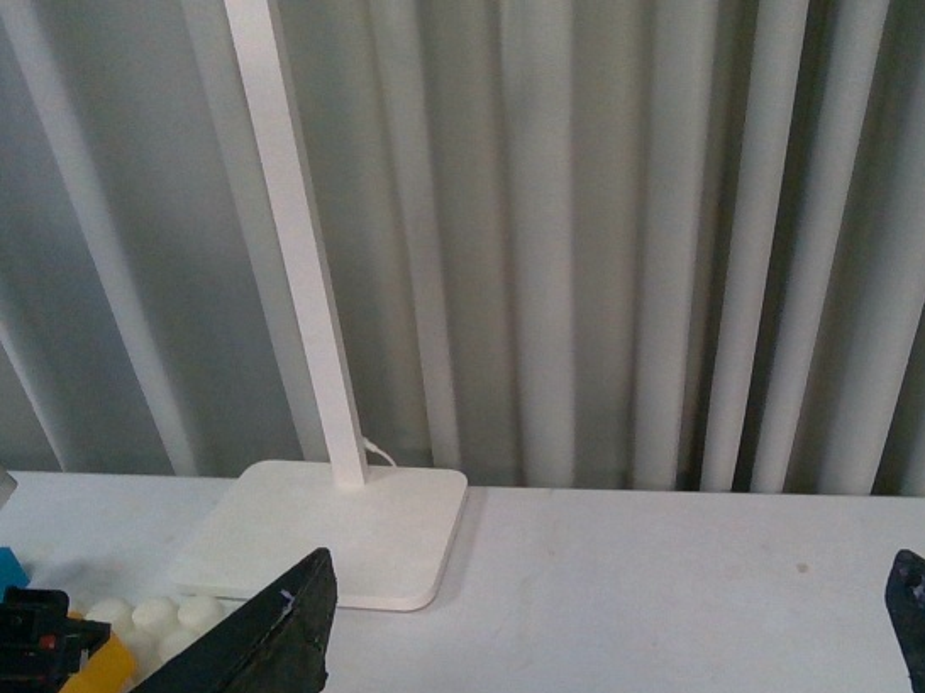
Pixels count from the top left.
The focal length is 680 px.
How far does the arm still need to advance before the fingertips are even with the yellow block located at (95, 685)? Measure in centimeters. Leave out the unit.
17.2
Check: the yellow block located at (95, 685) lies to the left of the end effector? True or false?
True
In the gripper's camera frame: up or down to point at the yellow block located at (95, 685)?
down
